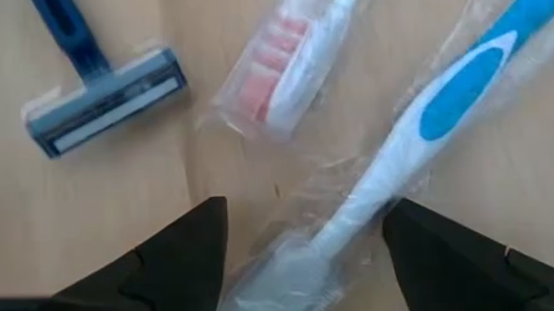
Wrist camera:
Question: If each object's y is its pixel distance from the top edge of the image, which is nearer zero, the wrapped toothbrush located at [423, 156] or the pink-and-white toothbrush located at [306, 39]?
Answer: the pink-and-white toothbrush

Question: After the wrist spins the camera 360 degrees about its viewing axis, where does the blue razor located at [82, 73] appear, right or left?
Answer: left

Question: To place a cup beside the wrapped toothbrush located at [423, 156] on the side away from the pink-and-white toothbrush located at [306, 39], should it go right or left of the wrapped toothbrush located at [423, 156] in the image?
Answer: right

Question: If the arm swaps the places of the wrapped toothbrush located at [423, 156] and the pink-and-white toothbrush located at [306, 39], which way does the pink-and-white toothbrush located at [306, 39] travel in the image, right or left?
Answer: right

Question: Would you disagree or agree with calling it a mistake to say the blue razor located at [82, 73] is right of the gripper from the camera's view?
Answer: agree

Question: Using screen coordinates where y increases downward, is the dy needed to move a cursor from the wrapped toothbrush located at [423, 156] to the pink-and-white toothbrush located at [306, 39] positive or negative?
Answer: negative

